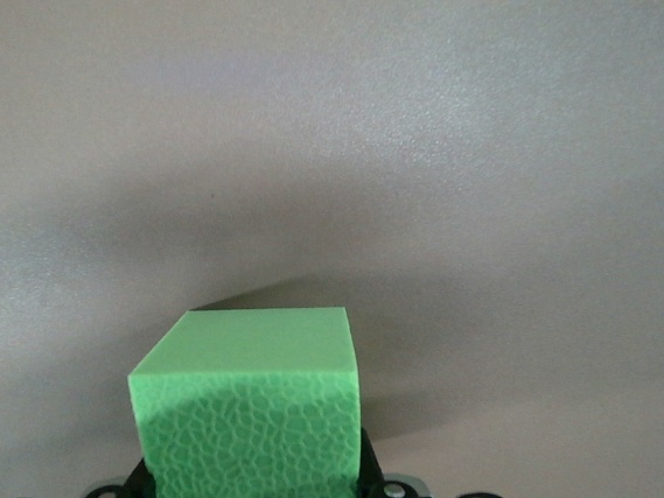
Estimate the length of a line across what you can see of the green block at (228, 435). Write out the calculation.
True span ≈ 5.8 cm
Opposite edges: (140, 437), (358, 433)
Span in the image = √((358 - 140)² + (437 - 433)²) = 218 px
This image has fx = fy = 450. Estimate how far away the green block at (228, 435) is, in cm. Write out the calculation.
Depth = focal length · true span / span in the image = 450 · 5.8 / 218 = 12.0 cm
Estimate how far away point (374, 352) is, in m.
0.174
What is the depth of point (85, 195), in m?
0.166
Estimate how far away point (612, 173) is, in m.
0.153
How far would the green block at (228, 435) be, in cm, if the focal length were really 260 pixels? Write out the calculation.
Depth = focal length · true span / span in the image = 260 · 5.8 / 218 = 6.9 cm
